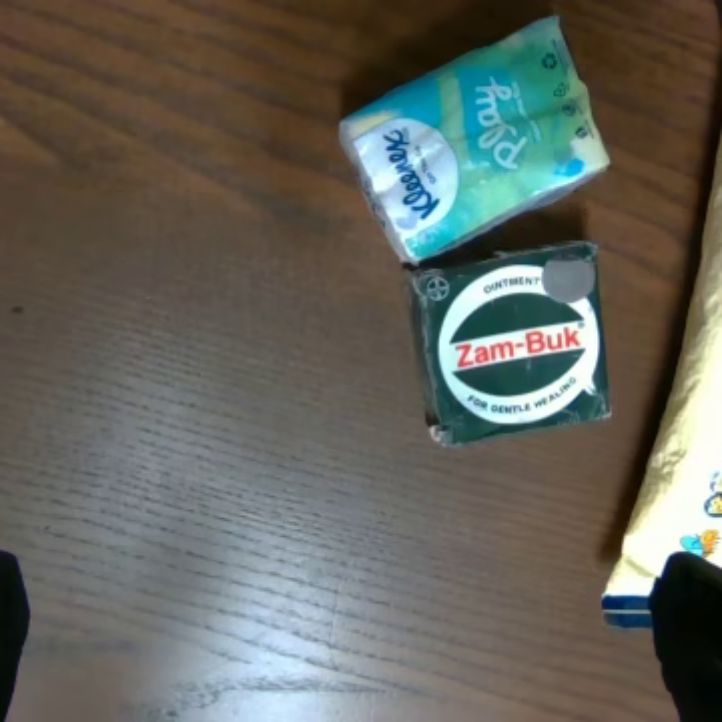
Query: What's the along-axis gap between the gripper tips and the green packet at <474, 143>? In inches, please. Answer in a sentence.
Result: The green packet at <474, 143> lies ahead of the gripper tips, along the gripper axis, by 5.6 inches.
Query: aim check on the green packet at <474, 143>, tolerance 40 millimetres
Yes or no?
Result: No.
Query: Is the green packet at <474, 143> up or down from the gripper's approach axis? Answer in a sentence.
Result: In gripper coordinates, the vertical direction toward the green packet at <474, 143> is up.
